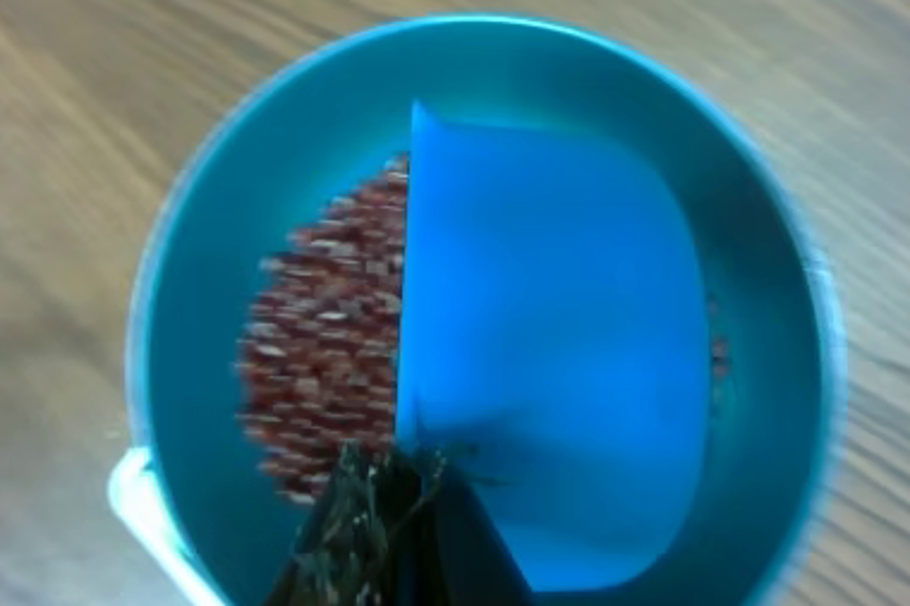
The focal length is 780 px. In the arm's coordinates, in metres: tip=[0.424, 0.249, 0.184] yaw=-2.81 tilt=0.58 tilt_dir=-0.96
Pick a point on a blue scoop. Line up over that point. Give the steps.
Blue scoop: at (556, 317)
Spot straight below the gripper: (516, 375)
Error right in the image ~ 0.017 m
Error up in the image ~ 0.023 m
Image right, in the arm's axes = (cos(yaw), sin(yaw)) = (cos(-2.81), sin(-2.81)) = (-0.946, -0.326)
Image up, in the arm's axes = (-sin(yaw), cos(yaw)) = (0.326, -0.946)
Move = error right * image right + error up * image up = 0.017 * (-0.946, -0.326) + 0.023 * (0.326, -0.946) = (-0.009, -0.027) m
New position = tip + move = (0.424, 0.249) + (-0.009, -0.027) = (0.415, 0.222) m
Length of the move = sqrt((-0.009)**2 + (-0.027)**2) = 0.028 m
Lined up before the move (within 0.02 m)? 0.028 >= 0.02, so no
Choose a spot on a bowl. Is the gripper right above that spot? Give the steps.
Bowl: at (499, 70)
Spot straight below the gripper: (516, 375)
Error right in the image ~ 0.001 m
Error up in the image ~ 0.087 m
Image right, in the arm's axes = (cos(yaw), sin(yaw)) = (cos(-2.81), sin(-2.81)) = (-0.946, -0.326)
Image up, in the arm's axes = (-sin(yaw), cos(yaw)) = (0.326, -0.946)
Move = error right * image right + error up * image up = 0.001 * (-0.946, -0.326) + 0.087 * (0.326, -0.946) = (0.027, -0.083) m
New position = tip + move = (0.424, 0.249) + (0.027, -0.083) = (0.451, 0.166) m
Length of the move = sqrt(0.027**2 + (-0.083)**2) = 0.087 m
Lined up (within 0.02 m)? 0.087 >= 0.02, so no
